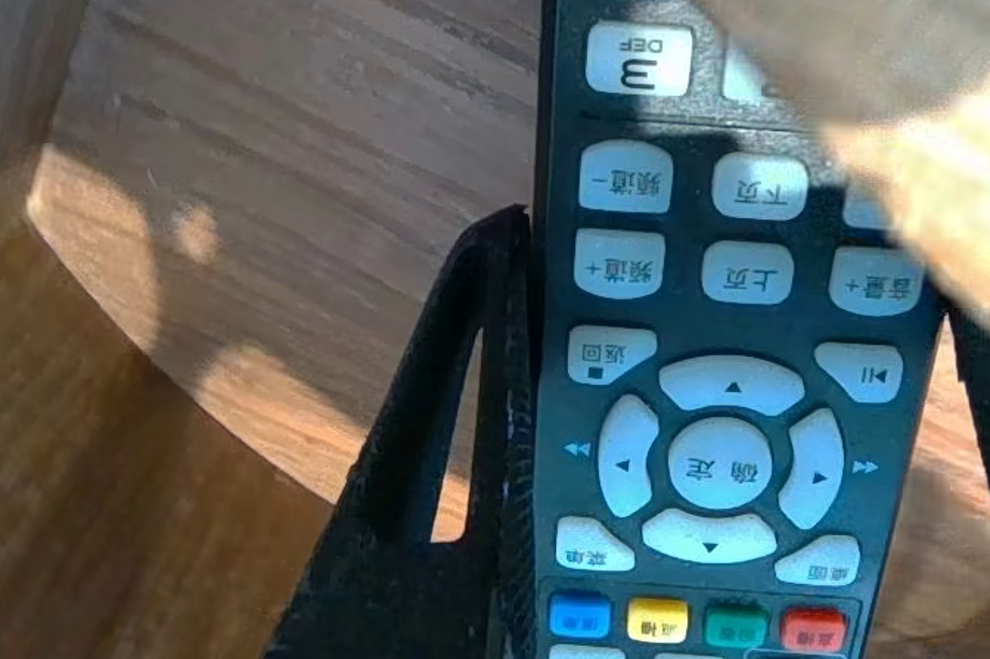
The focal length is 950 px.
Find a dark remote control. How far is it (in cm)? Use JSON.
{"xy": [728, 379], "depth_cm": 10.7}
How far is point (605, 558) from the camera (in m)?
0.114
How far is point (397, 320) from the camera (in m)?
0.179
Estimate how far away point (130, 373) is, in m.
0.191
